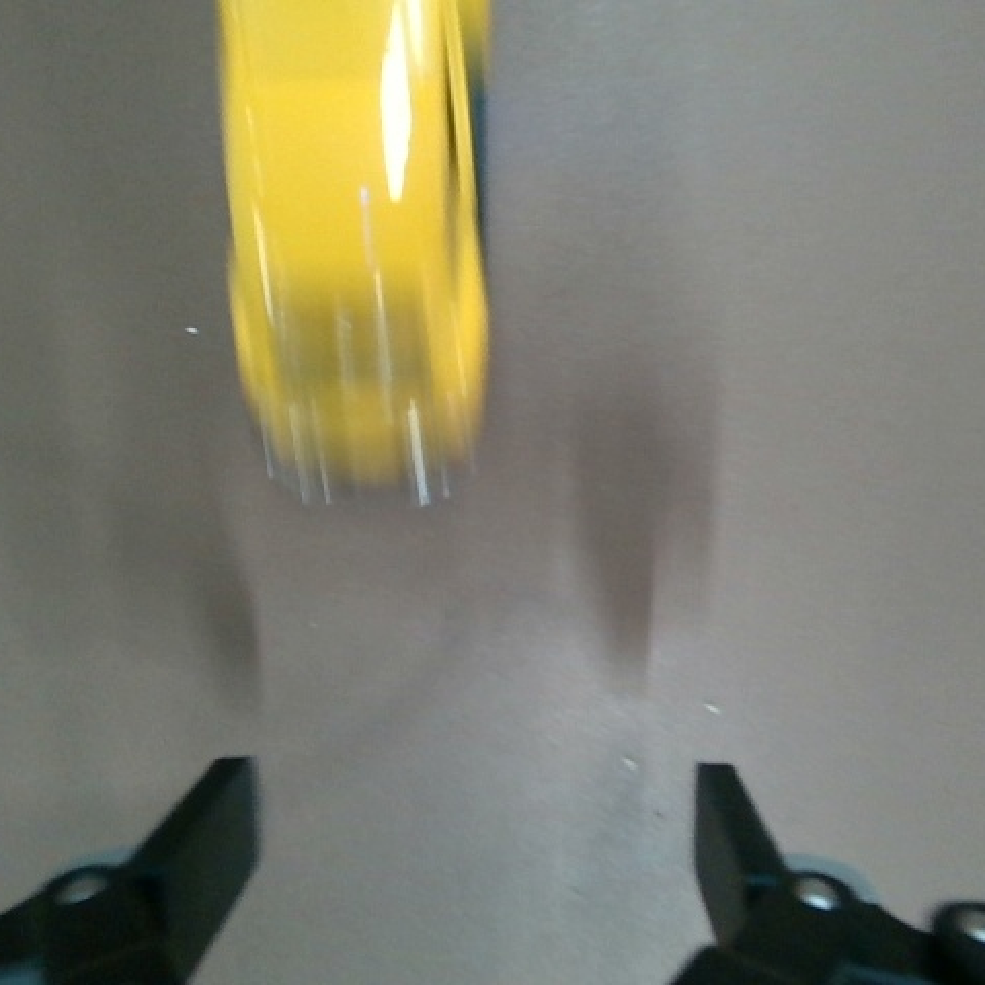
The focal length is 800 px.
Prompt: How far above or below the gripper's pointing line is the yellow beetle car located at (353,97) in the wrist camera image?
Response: up 11.9 centimetres

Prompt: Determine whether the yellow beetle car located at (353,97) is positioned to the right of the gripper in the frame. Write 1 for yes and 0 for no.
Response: 0

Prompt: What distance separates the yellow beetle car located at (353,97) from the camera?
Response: roughly 10.6 centimetres

